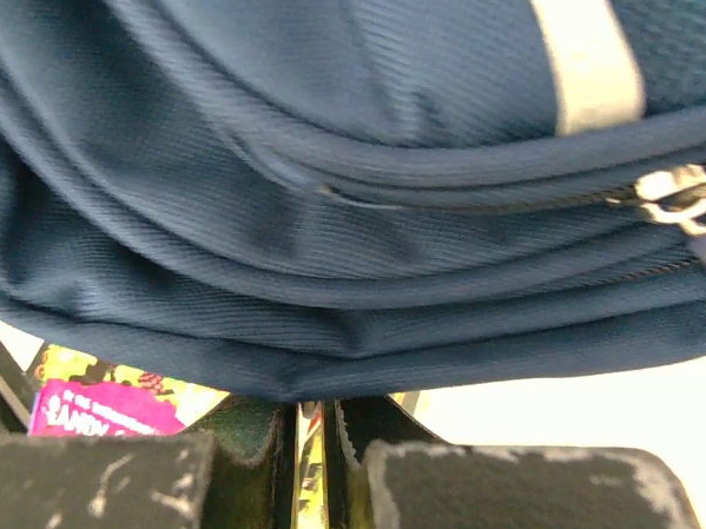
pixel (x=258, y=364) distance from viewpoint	0.081 metres
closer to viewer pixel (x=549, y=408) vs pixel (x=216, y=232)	pixel (x=216, y=232)
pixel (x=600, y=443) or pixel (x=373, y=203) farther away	pixel (x=600, y=443)
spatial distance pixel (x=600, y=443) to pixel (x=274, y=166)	0.182 metres
